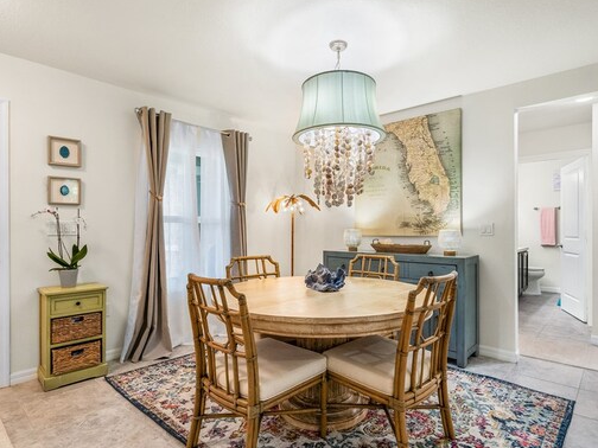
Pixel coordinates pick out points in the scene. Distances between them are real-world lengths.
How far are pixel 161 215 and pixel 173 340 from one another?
1268 millimetres

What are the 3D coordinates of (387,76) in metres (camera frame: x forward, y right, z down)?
(2.91, 0.77, -1.27)

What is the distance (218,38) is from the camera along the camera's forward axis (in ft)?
7.89

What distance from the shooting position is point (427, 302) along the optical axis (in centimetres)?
156

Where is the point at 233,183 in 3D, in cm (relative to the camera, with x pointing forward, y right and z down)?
(390, -74, -46)

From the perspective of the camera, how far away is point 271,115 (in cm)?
399

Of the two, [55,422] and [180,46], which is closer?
[55,422]

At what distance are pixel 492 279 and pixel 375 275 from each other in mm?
1093

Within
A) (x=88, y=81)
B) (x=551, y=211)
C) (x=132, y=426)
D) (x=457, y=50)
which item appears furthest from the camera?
(x=551, y=211)

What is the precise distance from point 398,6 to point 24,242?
3.18 metres

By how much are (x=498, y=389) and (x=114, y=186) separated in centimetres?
361

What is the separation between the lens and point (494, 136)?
313cm

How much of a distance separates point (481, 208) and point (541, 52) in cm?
134

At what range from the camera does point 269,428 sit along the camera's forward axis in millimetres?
1993

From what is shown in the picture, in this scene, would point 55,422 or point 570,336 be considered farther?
point 570,336

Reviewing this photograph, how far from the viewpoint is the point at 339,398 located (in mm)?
2078

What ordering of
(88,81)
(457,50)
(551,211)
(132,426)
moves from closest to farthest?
(132,426)
(457,50)
(88,81)
(551,211)

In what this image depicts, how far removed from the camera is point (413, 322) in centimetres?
157

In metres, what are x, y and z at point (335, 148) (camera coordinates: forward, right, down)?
(2.27, 0.25, -0.50)

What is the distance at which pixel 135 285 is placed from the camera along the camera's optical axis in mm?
3241

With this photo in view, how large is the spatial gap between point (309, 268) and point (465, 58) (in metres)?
3.06

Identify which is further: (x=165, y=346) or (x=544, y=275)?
(x=544, y=275)

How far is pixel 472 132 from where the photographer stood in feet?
10.7
